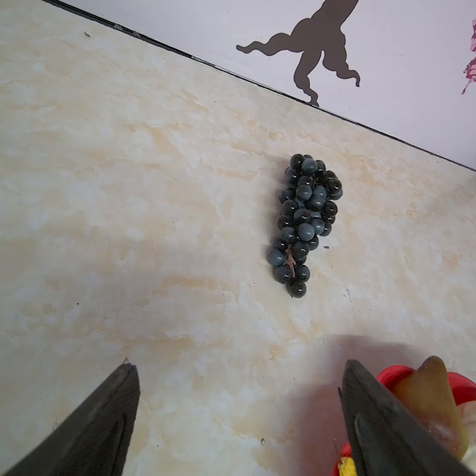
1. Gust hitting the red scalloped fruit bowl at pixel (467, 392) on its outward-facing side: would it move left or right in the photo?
left
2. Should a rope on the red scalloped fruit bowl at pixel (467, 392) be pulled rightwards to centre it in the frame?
no
